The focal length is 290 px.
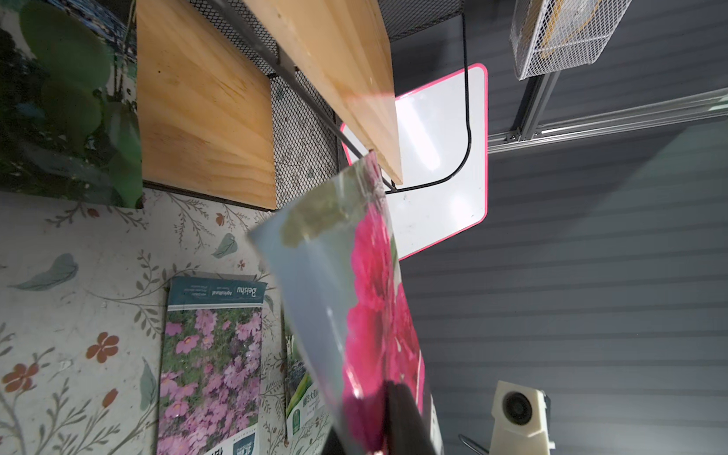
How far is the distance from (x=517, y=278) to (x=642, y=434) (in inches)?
15.29

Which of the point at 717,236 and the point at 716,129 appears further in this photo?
the point at 716,129

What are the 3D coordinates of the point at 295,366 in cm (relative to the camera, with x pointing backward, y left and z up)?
(-38.0, 8.6, -16.7)

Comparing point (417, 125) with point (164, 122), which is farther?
point (417, 125)

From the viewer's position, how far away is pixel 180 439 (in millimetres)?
220

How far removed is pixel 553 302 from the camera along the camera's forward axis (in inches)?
28.59

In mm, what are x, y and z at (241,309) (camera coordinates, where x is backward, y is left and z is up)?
(-292, 119, -75)

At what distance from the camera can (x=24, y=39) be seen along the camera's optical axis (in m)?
0.151

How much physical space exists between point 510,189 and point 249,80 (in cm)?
73.4

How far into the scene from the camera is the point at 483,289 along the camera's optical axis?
78.5cm

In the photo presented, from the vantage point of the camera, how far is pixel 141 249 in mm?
212

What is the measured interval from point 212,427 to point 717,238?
103.7 centimetres

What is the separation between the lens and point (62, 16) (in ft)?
0.550

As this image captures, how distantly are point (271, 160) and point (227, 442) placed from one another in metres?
0.267

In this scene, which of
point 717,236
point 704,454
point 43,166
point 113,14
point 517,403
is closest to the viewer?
point 43,166

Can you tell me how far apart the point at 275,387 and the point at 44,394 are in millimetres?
218

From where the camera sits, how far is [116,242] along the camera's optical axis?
19.7 cm

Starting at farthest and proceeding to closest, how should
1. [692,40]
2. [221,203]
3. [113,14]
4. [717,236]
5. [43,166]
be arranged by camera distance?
[717,236] > [692,40] > [221,203] > [113,14] > [43,166]

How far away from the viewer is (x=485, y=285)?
786 millimetres

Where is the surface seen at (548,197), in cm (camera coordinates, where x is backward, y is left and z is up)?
(-78.5, -50.4, 7.5)

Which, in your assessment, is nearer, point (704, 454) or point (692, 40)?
point (692, 40)

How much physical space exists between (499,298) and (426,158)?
431mm

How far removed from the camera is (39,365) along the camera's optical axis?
0.156 meters
